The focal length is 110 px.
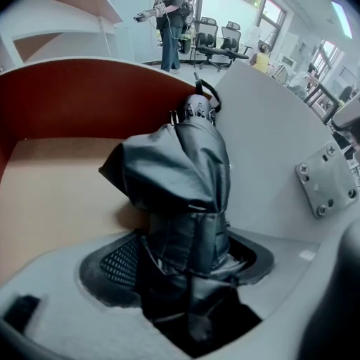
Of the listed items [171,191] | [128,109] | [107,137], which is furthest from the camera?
[107,137]

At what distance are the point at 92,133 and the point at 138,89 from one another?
0.272 ft

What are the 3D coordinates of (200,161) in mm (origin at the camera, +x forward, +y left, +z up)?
(89, -18, 16)

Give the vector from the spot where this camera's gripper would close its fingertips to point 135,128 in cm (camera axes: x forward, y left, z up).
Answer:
(1.5, 6.5, 12.0)

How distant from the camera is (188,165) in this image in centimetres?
8.6

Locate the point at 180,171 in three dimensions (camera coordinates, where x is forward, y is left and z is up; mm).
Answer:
(84, 0, 6)

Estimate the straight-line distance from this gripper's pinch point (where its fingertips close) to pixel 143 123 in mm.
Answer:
137

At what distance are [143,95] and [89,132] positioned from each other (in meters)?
0.085

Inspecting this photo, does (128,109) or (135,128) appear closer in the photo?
(128,109)

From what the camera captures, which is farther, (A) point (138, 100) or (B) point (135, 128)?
(B) point (135, 128)

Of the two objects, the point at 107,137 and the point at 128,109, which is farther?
the point at 107,137

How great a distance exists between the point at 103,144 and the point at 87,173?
4.7cm

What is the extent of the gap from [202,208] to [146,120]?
12.3 centimetres

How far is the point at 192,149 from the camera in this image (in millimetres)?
92

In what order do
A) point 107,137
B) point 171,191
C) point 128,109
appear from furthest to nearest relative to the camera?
point 107,137 > point 128,109 > point 171,191

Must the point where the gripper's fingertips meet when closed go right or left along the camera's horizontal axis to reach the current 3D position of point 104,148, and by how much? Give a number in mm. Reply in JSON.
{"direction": "left", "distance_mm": 104}

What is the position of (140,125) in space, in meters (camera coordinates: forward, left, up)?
(0.124, 0.052, 0.072)

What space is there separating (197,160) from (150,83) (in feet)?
0.306

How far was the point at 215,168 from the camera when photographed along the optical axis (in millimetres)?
95

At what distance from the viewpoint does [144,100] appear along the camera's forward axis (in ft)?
0.319

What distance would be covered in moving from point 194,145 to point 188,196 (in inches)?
1.81

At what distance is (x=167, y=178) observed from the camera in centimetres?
8.1

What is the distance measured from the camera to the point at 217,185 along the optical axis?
93 mm

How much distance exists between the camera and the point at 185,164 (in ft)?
0.280

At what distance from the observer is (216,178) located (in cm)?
9.4

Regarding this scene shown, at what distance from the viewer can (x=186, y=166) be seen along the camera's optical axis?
8.5cm
